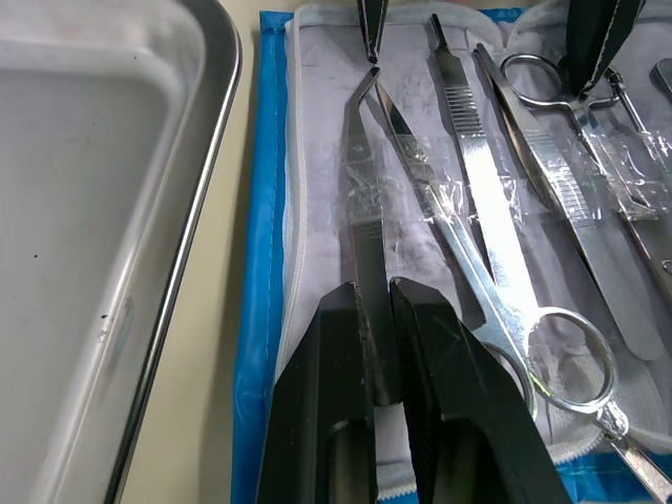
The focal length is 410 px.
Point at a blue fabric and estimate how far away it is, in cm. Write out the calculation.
Pixel: (263, 291)
Endpoints: (246, 257), (283, 260)
Span in pixels = √((283 - 246)² + (260 - 257)²) = 37 px
Actual span ≈ 1.0 cm
Depth = focal length · actual span / span in pixels = 410 · 1.0 / 37 = 11.1 cm
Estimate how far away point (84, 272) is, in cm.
12.6
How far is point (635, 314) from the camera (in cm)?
11.1
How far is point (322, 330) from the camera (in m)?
0.075
